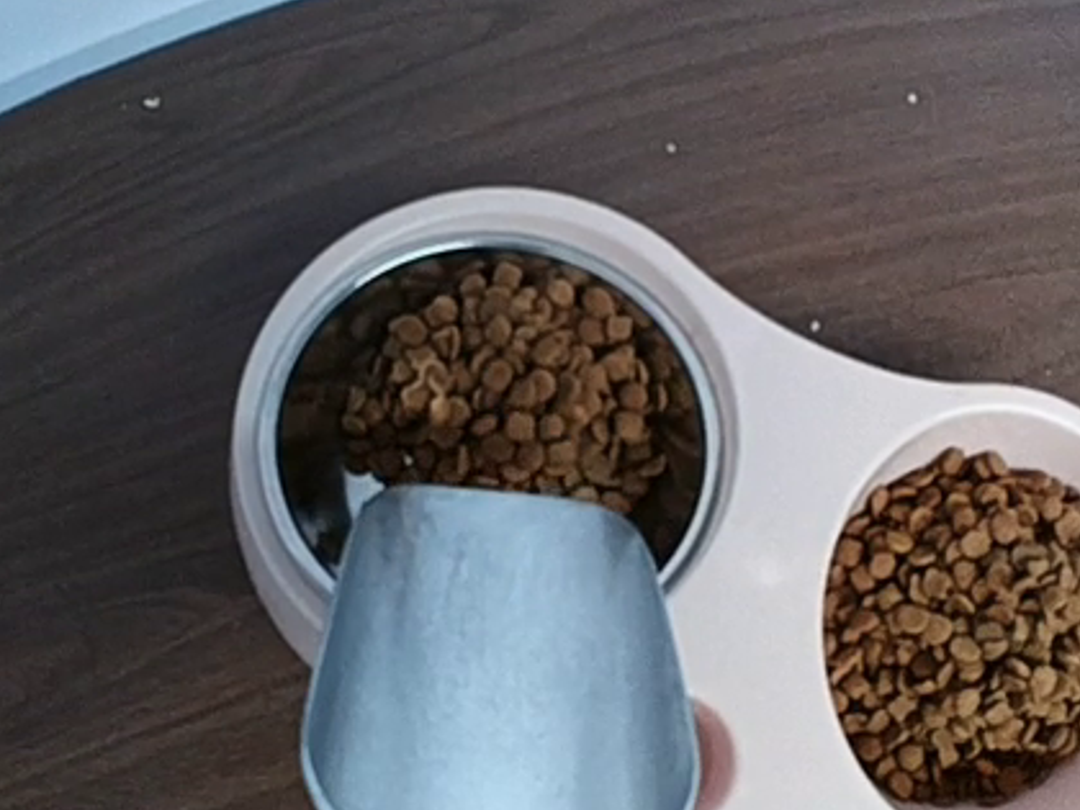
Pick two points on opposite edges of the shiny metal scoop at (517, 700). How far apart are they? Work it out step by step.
Physical size ~ 5.6 cm
Edges: (309, 700), (687, 700)
Size in the image = 687 - 309 = 378 px
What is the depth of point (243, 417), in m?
0.22
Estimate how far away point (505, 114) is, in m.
0.30
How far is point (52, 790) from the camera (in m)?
0.24
